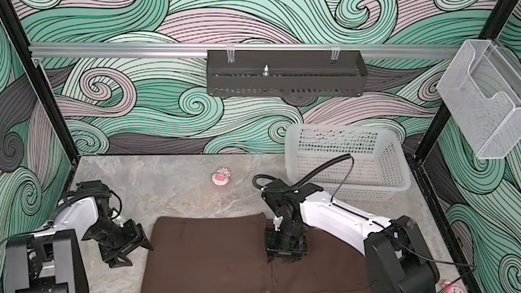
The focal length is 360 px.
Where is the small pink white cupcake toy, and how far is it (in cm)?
(222, 177), 114.7 cm
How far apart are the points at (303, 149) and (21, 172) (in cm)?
86.1
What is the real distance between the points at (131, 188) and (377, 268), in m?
0.826
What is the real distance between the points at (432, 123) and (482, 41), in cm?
29.8
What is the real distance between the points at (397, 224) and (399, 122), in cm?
75.1
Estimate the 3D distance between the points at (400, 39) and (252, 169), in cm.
56.6
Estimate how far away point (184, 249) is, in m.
1.005
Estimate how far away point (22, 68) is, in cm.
99.6
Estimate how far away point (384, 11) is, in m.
0.924
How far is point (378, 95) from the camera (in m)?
1.127
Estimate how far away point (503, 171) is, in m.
0.925
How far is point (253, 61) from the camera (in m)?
0.986
